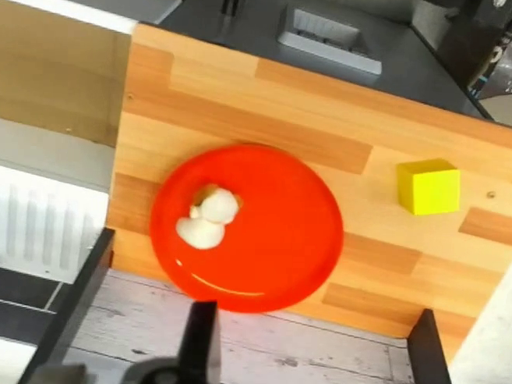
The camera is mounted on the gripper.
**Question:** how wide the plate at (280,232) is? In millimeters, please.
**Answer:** 186 mm

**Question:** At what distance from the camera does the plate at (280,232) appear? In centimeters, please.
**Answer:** 56.2 cm

